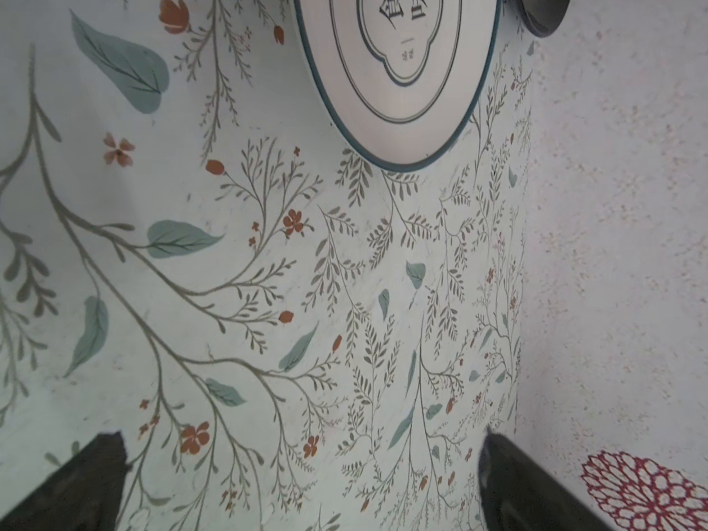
Question: How far does the white plate located at 400,27 sit from the surface at 126,417, in inches?
Answer: Straight-line distance, the surface at 126,417 to the white plate located at 400,27: 8.9 inches.

Question: How much distance separates the camera from the white plate located at 400,27, in inches?
Answer: The camera sees the white plate located at 400,27 at a depth of 8.2 inches.

Question: closer to camera: the surface at 273,425 or the surface at 126,417?
Answer: Of the surface at 126,417 and the surface at 273,425, the one nearer the lens is the surface at 126,417.

Question: How far would I have to move to get from the surface at 524,211 to the surface at 314,530 in a straight line, in inches?
Answer: The surface at 524,211 and the surface at 314,530 sit about 13.8 inches from each other.

Question: Can you tell how far the surface at 177,121 is from the camera, in inches?
Answer: Measured from the camera, the surface at 177,121 is 5.1 inches away.

Question: Range to the surface at 314,530, in inches?
Answer: The estimated depth of the surface at 314,530 from the camera is 10.6 inches.

